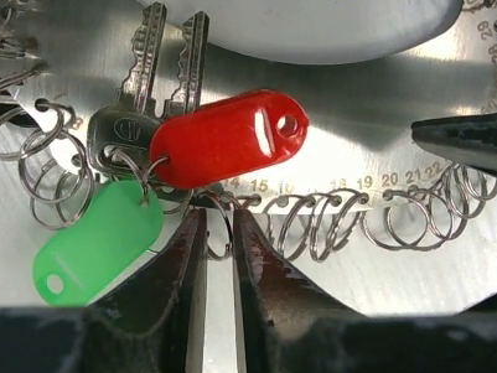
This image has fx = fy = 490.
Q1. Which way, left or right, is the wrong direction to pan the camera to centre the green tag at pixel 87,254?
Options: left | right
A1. right

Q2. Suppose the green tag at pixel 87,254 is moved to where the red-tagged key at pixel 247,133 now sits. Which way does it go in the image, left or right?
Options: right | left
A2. right

